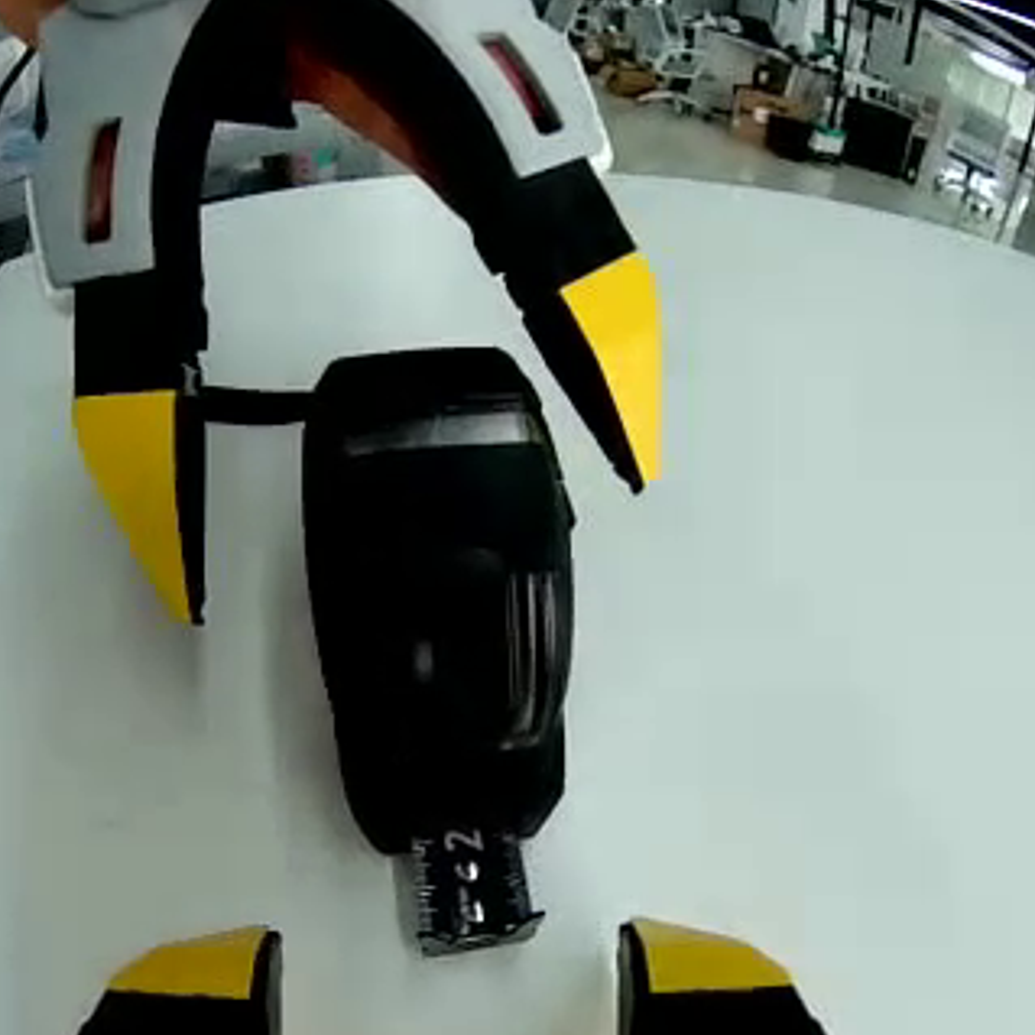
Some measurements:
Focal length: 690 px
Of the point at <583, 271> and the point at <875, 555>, the point at <583, 271> is higher.
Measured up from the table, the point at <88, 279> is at eleven centimetres.
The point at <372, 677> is six centimetres above the table.
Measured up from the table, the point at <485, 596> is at seven centimetres.
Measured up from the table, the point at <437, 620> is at seven centimetres.
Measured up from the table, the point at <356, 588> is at seven centimetres.
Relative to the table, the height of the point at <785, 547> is zero centimetres.
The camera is fifteen centimetres above the table.
